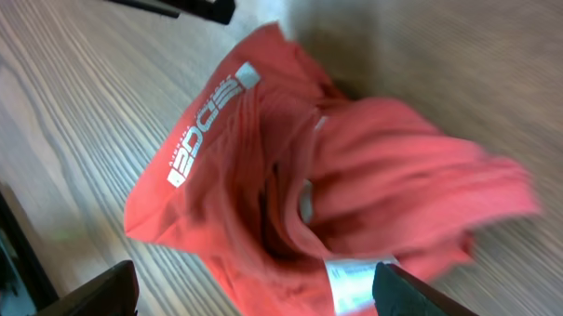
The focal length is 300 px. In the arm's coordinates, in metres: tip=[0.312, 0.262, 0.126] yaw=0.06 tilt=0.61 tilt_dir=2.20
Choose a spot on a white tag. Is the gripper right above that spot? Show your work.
White tag: at (351, 272)
Spot straight below the gripper: (303, 245)
Error right in the picture: about 0.021 m
Error up in the picture: about -0.013 m
Picture right, in the arm's axes = (cos(yaw), sin(yaw)) = (cos(0.06), sin(0.06)) = (0.998, 0.060)
Picture up, in the arm's axes = (-sin(yaw), cos(yaw)) = (-0.060, 0.998)
Move = error right * picture right + error up * picture up = 0.021 * (0.998, 0.060) + (-0.013) * (-0.060, 0.998) = (0.022, -0.012) m
Target = tip + move = (0.312, 0.262) + (0.022, -0.012) = (0.334, 0.250) m
Length of the move = sqrt(0.022^2 + (-0.012)^2) = 0.025 m
Lined up (within 0.02 m)? 0.025 >= 0.02, so no
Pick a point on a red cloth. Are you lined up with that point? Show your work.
Red cloth: at (410, 186)
Spot straight below the gripper: (303, 245)
Error right in the picture: about 0.050 m
Error up in the picture: about 0.029 m
Picture right, in the arm's axes = (cos(yaw), sin(yaw)) = (cos(0.06), sin(0.06)) = (0.998, 0.060)
Picture up, in the arm's axes = (-sin(yaw), cos(yaw)) = (-0.060, 0.998)
Move = error right * picture right + error up * picture up = 0.050 * (0.998, 0.060) + 0.029 * (-0.060, 0.998) = (0.048, 0.032) m
Target = tip + move = (0.312, 0.262) + (0.048, 0.032) = (0.360, 0.294) m
Length of the move = sqrt(0.048^2 + 0.032^2) = 0.058 m
Lined up (within 0.02 m)? 0.058 >= 0.02, so no
